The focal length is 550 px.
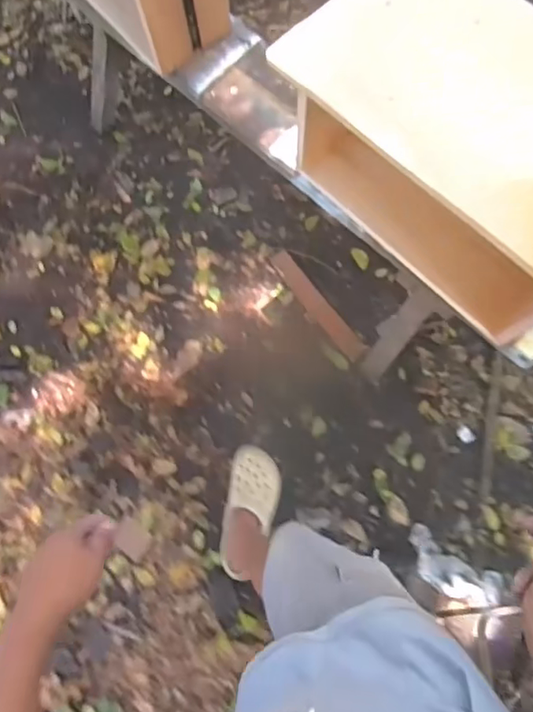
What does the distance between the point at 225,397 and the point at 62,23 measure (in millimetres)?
1234

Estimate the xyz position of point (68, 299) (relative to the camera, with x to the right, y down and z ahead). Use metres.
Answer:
(-0.513, -0.151, 1.408)

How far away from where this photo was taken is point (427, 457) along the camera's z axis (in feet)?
4.37

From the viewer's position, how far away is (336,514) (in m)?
1.30

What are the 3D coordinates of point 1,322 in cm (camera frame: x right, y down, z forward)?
(-67.4, -8.8, 139.1)

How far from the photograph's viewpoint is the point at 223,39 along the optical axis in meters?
1.09

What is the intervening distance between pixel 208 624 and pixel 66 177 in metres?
1.15

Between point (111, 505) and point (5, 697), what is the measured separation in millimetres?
853

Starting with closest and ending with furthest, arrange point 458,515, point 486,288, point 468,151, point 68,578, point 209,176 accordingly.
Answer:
1. point 68,578
2. point 468,151
3. point 486,288
4. point 458,515
5. point 209,176

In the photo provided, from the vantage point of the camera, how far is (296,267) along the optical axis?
1426 millimetres

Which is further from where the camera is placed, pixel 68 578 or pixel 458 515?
pixel 458 515

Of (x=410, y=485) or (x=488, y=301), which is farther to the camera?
(x=410, y=485)

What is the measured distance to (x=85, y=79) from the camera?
4.947 feet

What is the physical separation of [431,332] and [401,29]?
826mm

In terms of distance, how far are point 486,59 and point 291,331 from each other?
31.41 inches

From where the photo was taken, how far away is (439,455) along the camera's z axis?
133.1 cm

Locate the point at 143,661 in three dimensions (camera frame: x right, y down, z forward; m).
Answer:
(-0.249, 0.603, 1.222)

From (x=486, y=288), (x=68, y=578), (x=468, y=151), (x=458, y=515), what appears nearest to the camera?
(x=68, y=578)

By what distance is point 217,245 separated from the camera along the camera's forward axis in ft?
4.78

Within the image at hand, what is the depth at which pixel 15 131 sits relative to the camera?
58.59 inches

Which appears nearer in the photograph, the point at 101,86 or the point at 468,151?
the point at 468,151

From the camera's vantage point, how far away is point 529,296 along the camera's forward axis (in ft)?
3.34

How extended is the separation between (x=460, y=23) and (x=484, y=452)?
3.074 feet
